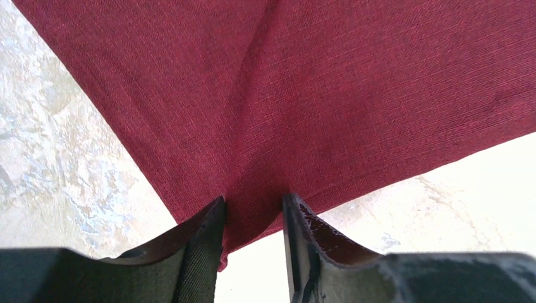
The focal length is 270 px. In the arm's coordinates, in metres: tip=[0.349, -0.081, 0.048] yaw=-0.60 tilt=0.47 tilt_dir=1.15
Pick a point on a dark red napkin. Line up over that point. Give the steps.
Dark red napkin: pixel (265, 99)
Spot straight below the gripper: (261, 187)
Gap right in the picture ≈ 0.002 m
Gap up in the picture ≈ 0.051 m
Picture right, in the arm's axes = (cos(yaw), sin(yaw)) = (cos(-0.60), sin(-0.60)) = (0.825, -0.565)
Picture up, in the arm's axes = (-sin(yaw), cos(yaw)) = (0.565, 0.825)
Move = gap right × picture right + gap up × picture up = 0.002 × (0.825, -0.565) + 0.051 × (0.565, 0.825) = (0.030, 0.041) m
New position = tip + move = (0.349, -0.081) + (0.030, 0.041) = (0.379, -0.040) m
Distance to move = √(0.030² + 0.041²) = 0.051 m
Lined up before the move (within 0.02 m)? 0.051 ≥ 0.02, so no
